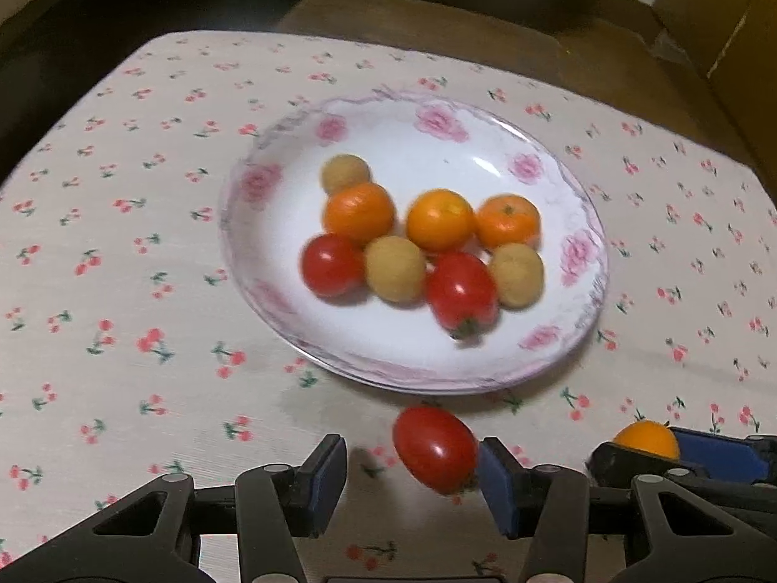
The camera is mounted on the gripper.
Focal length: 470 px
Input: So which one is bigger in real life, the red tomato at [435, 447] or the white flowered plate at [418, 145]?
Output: The white flowered plate.
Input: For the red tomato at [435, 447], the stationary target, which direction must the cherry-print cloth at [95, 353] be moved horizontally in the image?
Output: Right.
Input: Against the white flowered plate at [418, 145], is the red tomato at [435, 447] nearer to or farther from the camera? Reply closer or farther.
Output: Closer.
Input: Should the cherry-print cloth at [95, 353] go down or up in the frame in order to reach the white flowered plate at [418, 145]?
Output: Up.
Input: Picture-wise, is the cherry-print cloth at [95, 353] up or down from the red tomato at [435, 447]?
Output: Up.
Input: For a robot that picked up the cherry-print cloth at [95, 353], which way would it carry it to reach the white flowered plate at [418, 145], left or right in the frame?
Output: Right.
